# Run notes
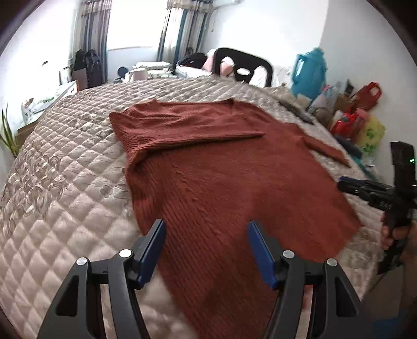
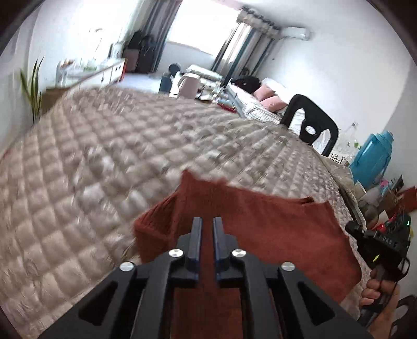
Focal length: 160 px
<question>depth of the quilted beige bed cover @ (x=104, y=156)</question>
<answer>6.6 in</answer>
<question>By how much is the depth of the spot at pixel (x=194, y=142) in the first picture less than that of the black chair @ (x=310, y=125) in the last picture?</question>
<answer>13.8 in</answer>
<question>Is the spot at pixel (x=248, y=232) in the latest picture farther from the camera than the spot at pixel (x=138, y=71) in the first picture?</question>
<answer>No</answer>
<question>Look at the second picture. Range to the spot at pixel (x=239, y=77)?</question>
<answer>116.2 in</answer>
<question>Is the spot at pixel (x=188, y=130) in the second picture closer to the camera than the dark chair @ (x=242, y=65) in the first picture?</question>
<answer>Yes</answer>
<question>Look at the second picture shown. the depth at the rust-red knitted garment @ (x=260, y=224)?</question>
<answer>6.8 in</answer>
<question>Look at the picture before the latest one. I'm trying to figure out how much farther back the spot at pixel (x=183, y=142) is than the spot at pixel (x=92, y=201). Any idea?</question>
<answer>2.7 in</answer>
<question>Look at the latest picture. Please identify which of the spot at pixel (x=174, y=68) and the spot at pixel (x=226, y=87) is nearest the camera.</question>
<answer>The spot at pixel (x=174, y=68)</answer>
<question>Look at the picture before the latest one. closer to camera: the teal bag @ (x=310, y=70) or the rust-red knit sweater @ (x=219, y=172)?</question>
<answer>The rust-red knit sweater</answer>
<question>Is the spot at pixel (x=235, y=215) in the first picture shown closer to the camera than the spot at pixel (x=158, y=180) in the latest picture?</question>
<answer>Yes</answer>
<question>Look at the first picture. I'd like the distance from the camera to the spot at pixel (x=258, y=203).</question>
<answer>6.3 in</answer>
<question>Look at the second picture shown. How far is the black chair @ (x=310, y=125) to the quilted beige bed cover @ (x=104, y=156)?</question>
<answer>29.0 in</answer>
